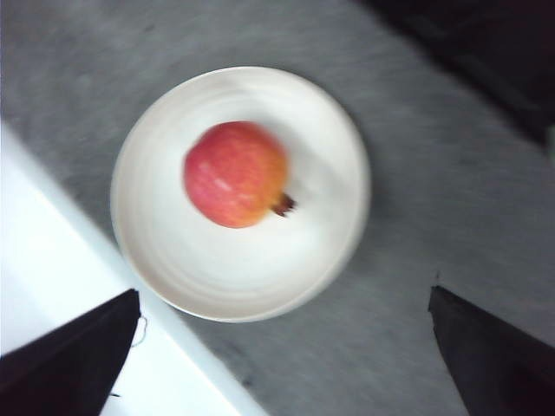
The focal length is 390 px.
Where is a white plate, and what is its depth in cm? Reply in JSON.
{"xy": [220, 273], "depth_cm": 32.8}
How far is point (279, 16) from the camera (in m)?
0.34
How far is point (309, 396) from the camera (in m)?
0.32
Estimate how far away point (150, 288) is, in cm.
31.3
